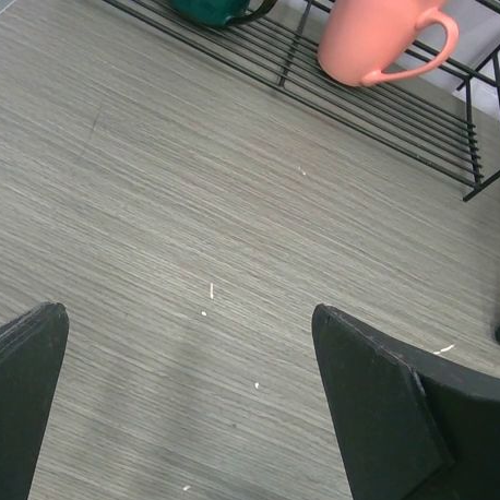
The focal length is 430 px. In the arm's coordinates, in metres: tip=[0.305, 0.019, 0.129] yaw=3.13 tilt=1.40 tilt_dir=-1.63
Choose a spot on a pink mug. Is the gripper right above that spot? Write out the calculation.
Pink mug: pixel (368, 33)
Spot straight below the gripper: (134, 390)
Gap right in the image ≈ 0.162 m
Gap up in the image ≈ 0.285 m
Image right, in the arm's axes = (cos(yaw), sin(yaw)) = (cos(3.13), sin(3.13)) = (-1.000, 0.012)
Image up, in the arm's axes = (-sin(yaw), cos(yaw)) = (-0.012, -1.000)
Move = gap right * image right + gap up * image up = 0.162 * (-1.000, 0.012) + 0.285 * (-0.012, -1.000) = (-0.165, -0.283) m
New position = tip + move = (0.305, 0.019) + (-0.165, -0.283) = (0.140, -0.264) m
Length of the move = sqrt((-0.165)^2 + (-0.283)^2) = 0.328 m
Lined up (within 0.02 m)? 0.328 >= 0.02, so no
